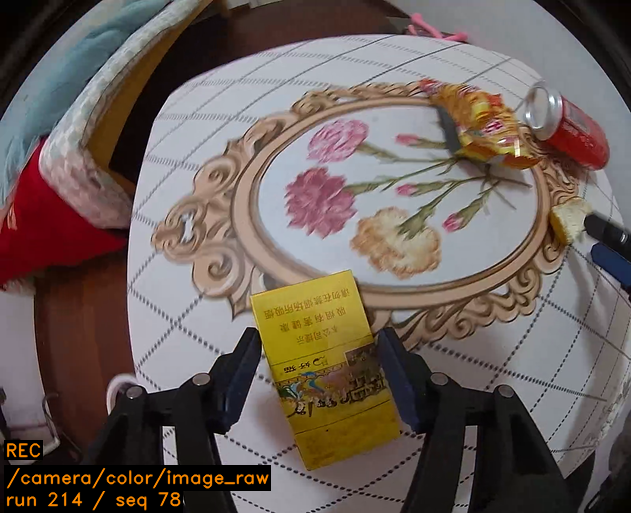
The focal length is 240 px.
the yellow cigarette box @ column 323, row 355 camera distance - 105 millimetres.
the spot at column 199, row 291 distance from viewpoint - 137 millimetres.
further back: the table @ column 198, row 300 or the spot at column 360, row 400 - The table @ column 198, row 300.
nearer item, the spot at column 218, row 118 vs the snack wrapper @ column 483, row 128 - The snack wrapper @ column 483, row 128.
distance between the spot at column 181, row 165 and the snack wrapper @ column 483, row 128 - 219 millimetres.
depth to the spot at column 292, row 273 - 131 millimetres.
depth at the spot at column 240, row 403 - 73 millimetres.
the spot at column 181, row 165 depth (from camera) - 161 millimetres.
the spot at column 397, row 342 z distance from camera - 91 millimetres.
